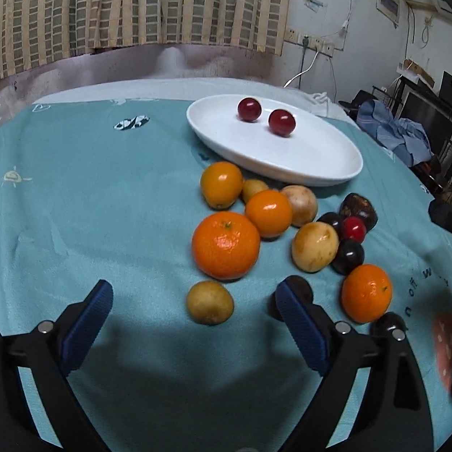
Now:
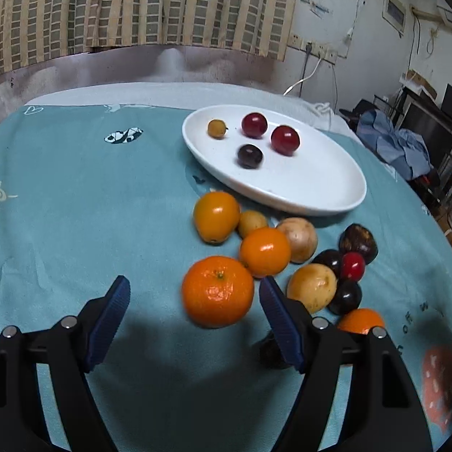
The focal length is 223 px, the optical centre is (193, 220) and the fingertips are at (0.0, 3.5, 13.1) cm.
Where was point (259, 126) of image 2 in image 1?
[255, 110]
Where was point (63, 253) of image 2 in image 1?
[78, 222]
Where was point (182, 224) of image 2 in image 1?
[190, 193]
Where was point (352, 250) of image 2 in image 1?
[352, 215]
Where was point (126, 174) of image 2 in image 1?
[136, 154]
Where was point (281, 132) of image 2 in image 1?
[277, 115]
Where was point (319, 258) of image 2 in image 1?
[320, 219]
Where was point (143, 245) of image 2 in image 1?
[154, 212]
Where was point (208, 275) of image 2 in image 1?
[217, 226]
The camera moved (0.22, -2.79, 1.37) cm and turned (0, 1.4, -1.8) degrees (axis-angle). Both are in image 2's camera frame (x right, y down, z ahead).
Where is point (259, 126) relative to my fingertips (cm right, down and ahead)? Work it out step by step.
Same point in image 1: (255, 110)
Lens distortion: too large to triangulate
Depth ≈ 29.3 cm
Right of the camera ≈ 9.7 cm
Down from the camera ≈ -13.7 cm
Offset = (right, down, depth) − fingertips = (9.7, -13.7, 29.3) − (0.0, 3.5, 13.1) = (9.7, -17.2, 16.2) cm
Is that point where the fingertips would close? no
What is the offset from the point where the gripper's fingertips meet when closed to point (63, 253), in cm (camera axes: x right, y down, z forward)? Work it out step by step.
Same point in image 1: (78, 222)
Lens distortion: too large to triangulate
Depth ≈ 15.6 cm
Right of the camera ≈ -10.4 cm
Down from the camera ≈ 2.7 cm
Offset = (right, down, depth) − fingertips = (-10.4, 2.7, 15.6) − (0.0, 3.5, 13.1) = (-10.4, -0.8, 2.5) cm
Is that point where the fingertips would close? no
